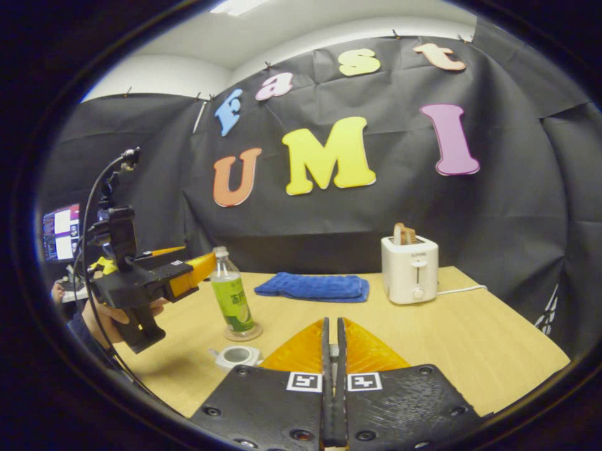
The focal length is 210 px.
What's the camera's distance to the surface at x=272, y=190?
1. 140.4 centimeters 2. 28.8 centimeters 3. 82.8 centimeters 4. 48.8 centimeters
3. 82.8 centimeters
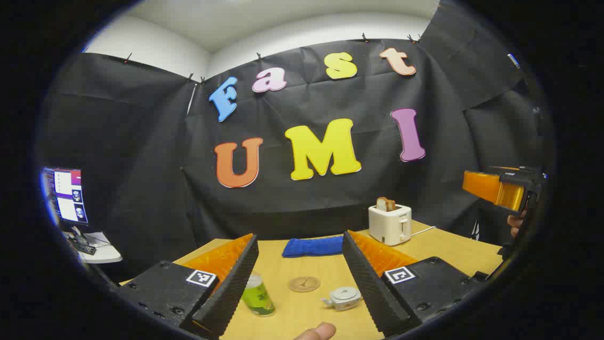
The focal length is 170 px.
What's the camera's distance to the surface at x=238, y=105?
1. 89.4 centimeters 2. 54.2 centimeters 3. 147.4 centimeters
1. 89.4 centimeters
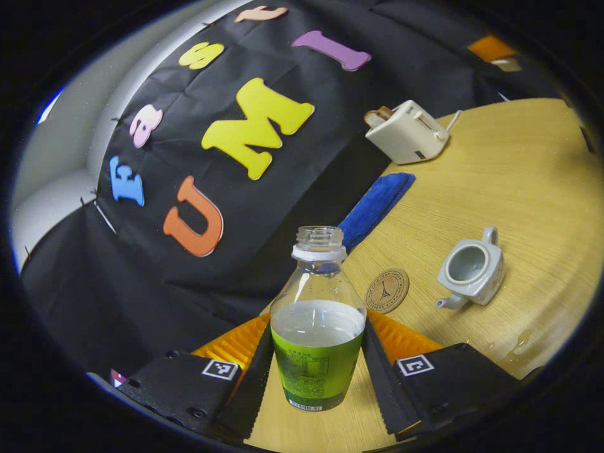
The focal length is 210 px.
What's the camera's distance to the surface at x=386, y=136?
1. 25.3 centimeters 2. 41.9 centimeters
2. 41.9 centimeters
